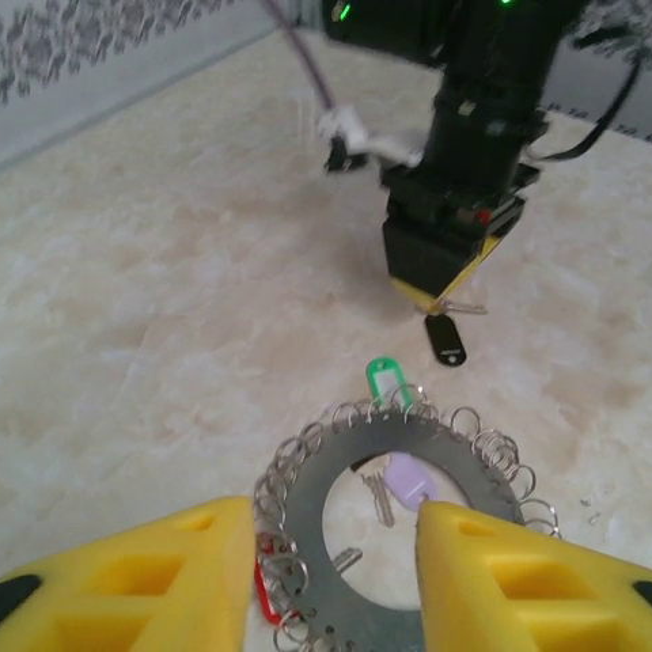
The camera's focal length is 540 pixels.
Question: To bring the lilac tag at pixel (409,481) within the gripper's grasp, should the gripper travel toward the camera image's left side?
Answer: no

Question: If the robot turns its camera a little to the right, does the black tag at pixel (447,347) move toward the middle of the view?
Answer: yes

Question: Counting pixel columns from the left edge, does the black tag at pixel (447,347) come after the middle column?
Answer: yes

